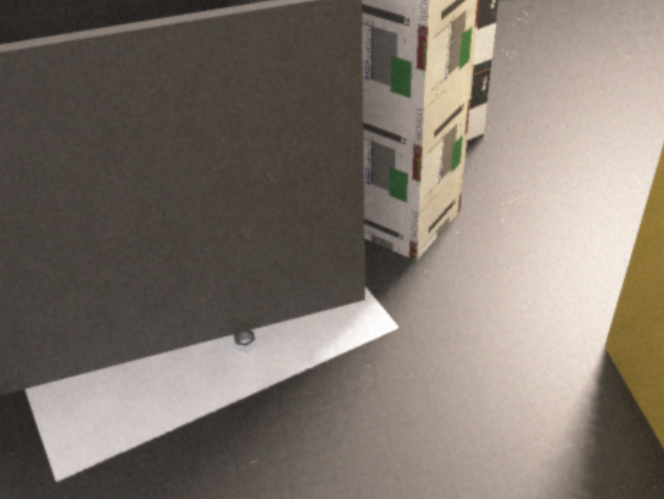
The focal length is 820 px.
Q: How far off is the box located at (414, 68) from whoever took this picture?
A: 478 millimeters
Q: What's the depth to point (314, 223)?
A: 492 millimeters
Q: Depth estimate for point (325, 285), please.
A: 531 millimeters
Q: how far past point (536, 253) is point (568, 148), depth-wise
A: 90 millimeters
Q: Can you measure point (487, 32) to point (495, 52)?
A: 180 millimeters
